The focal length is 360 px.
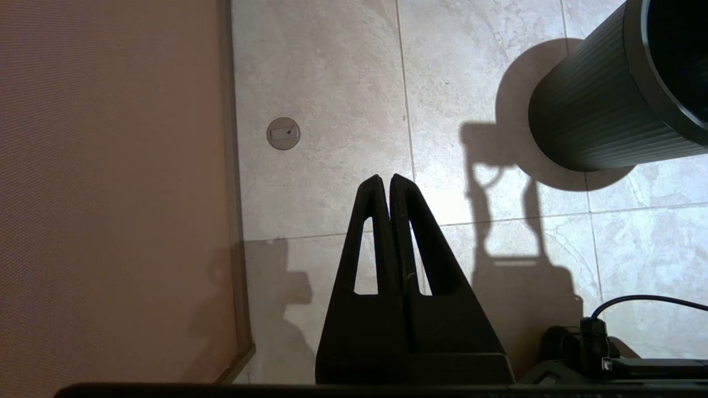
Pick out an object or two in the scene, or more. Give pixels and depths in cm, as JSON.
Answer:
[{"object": "round floor plug", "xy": [283, 134], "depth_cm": 64.2}]

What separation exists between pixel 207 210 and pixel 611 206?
678mm

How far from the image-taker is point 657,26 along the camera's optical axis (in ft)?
1.683

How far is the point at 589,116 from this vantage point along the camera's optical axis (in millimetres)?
476

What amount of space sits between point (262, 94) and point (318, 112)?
10.7 cm

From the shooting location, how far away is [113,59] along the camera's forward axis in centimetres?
32.3

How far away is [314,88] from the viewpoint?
25.72 inches

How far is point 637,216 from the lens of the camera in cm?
63.4

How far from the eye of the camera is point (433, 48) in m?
0.663

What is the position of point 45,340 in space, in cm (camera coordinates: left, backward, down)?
(20.2, -24.1, 9.0)

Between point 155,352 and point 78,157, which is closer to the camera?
point 78,157

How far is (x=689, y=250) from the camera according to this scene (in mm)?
628

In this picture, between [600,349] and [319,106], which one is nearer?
[600,349]

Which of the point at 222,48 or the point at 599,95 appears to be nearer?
the point at 599,95

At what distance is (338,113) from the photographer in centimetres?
65.0

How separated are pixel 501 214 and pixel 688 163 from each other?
0.359 meters

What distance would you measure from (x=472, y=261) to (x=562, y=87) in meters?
0.310

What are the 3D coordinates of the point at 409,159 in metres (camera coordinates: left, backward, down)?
(-0.106, -0.644, -0.081)
